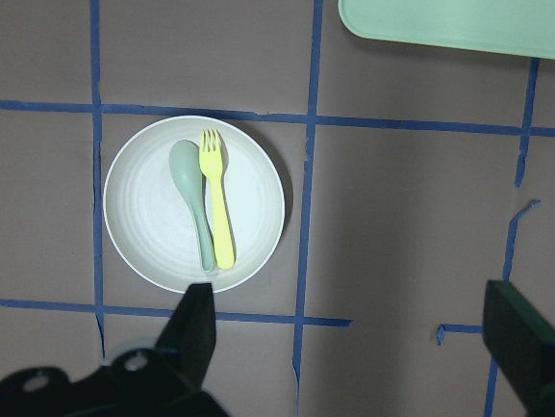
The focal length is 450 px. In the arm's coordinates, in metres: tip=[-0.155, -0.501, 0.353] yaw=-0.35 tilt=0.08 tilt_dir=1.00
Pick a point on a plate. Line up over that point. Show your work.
Plate: pixel (145, 216)
Going straight down, the gripper lands at: (327, 178)
Offset right in the image ≈ -0.208 m
Offset up in the image ≈ -0.041 m
Image right, in the arm's axes = (cos(yaw), sin(yaw)) = (cos(-0.35), sin(-0.35)) = (0.939, -0.343)
Image up, in the arm's axes = (-sin(yaw), cos(yaw)) = (0.343, 0.939)
Move = offset right · image right + offset up · image up = -0.208 · (0.939, -0.343) + (-0.041) · (0.343, 0.939) = (-0.209, 0.033) m
Goal = tip + move = (-0.155, -0.501) + (-0.209, 0.033) = (-0.364, -0.468) m
Distance to move = √((-0.209)² + 0.033²) = 0.212 m
Already lined up (within 0.02 m)? 0.212 ≥ 0.02, so no
